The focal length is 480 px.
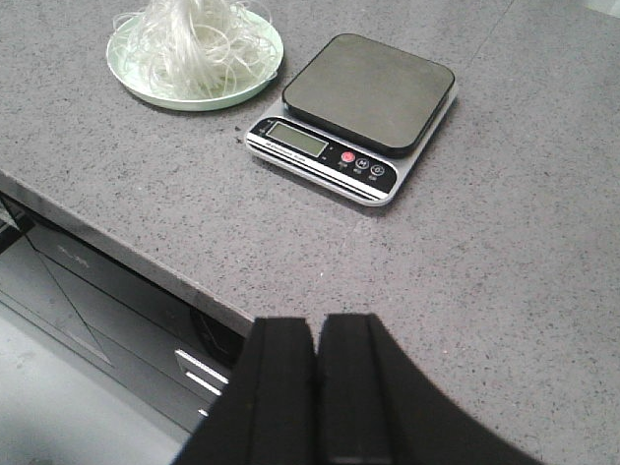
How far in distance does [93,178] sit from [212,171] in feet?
0.335

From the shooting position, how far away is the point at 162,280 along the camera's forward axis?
15.46 inches

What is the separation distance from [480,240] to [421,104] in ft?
0.462

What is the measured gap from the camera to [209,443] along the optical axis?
7.3cm

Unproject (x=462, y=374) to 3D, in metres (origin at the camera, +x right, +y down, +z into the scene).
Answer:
(0.105, 0.098, 0.342)

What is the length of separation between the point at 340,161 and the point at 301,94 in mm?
82

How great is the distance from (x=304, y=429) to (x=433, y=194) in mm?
386

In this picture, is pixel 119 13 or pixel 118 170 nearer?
pixel 118 170

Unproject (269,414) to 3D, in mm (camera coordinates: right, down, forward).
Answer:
(-7, 29, 79)

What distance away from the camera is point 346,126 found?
43.5 centimetres

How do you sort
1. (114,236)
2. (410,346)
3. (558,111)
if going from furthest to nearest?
1. (558,111)
2. (114,236)
3. (410,346)

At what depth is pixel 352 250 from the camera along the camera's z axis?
1.302ft

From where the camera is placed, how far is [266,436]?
0.074 metres

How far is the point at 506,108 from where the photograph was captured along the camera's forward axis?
522mm

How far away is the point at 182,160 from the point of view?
444mm

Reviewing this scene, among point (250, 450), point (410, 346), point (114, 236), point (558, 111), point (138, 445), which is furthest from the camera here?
point (138, 445)

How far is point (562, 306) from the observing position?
38.1 centimetres

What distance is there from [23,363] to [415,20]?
1.114m

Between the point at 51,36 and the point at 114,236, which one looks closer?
the point at 114,236

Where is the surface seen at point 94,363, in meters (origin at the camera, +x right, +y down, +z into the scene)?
(-0.460, 0.279, 1.047)

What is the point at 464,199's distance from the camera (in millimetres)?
440

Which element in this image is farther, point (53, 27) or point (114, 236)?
point (53, 27)

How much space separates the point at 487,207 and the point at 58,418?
1042 mm
